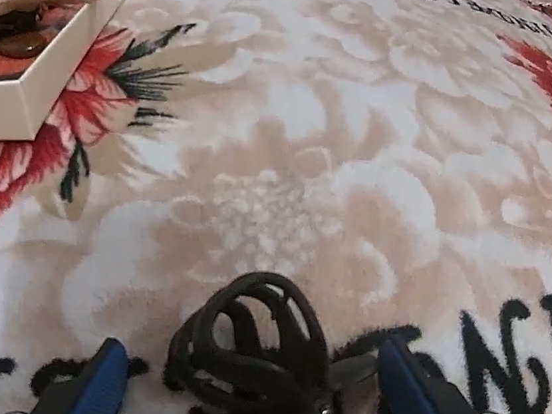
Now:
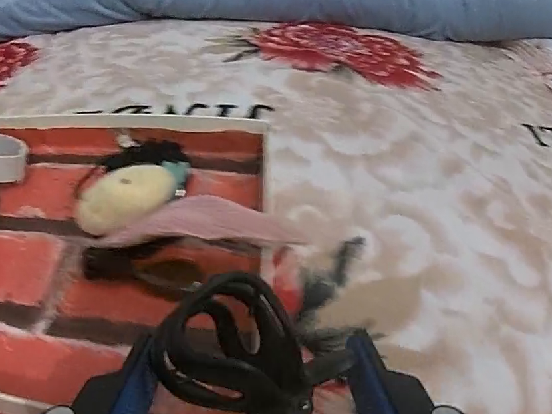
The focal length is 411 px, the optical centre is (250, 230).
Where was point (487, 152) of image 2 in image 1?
out of view
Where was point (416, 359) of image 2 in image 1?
[215, 88]
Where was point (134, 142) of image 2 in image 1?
out of view
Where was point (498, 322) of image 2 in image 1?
[315, 70]
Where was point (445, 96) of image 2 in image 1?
out of view
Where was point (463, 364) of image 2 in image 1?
[263, 91]
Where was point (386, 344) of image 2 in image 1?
[186, 77]
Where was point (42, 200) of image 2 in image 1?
out of view
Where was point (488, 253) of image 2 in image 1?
[322, 34]
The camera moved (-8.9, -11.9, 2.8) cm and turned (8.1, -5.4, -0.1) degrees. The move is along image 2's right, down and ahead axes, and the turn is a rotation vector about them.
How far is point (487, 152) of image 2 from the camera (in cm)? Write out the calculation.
In image 1: out of view, so can't triangulate
Estimated depth ~ 35.3 cm
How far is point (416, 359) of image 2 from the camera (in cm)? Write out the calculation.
In image 1: (215, 88)
Lens distortion: too large to triangulate
Estimated depth ~ 20.3 cm
